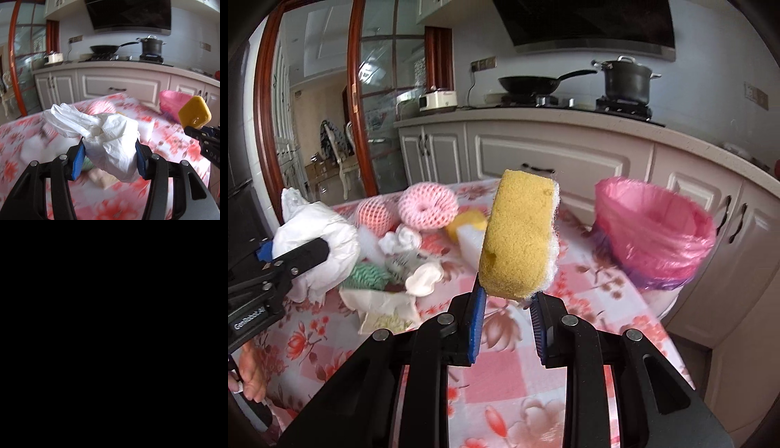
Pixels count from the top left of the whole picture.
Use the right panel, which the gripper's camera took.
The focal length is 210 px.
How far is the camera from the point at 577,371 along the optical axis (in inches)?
1.93

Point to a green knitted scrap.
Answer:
(369,276)

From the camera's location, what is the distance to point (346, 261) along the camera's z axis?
0.13m

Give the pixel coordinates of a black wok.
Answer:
(528, 83)

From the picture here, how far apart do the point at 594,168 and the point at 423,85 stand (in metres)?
1.66

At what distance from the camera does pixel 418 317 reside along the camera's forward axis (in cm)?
20.2

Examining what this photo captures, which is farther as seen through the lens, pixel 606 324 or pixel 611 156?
pixel 611 156

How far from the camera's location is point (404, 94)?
4.437ft

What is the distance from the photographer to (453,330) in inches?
2.88

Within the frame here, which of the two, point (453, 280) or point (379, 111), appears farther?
point (379, 111)

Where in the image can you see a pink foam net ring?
(428, 206)

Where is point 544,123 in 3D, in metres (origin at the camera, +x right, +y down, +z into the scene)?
(0.126, -0.336, 0.618)

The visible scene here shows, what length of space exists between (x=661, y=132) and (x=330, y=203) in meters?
3.41

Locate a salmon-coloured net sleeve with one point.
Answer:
[374, 213]

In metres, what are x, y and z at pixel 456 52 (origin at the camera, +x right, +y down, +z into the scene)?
(-0.408, -1.476, 1.298)

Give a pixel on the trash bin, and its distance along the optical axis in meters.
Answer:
(656, 238), 0.233 meters

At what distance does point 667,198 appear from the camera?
0.37 meters

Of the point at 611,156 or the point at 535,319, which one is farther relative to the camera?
the point at 611,156

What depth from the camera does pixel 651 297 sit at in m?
0.28

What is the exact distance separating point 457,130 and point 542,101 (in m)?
0.42

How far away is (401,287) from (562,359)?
24.3cm

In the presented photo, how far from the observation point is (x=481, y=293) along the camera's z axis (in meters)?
0.10

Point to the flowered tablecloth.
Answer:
(504, 372)
